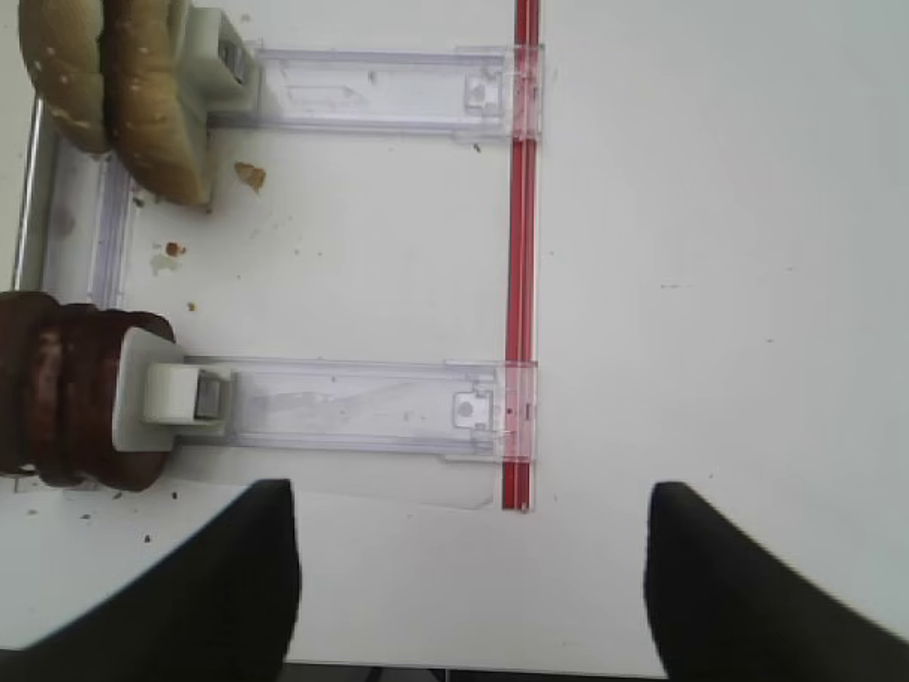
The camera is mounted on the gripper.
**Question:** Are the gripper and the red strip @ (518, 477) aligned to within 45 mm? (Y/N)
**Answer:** N

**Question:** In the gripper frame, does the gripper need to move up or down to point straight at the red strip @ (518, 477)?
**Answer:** down

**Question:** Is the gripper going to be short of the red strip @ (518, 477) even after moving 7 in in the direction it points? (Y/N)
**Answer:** N

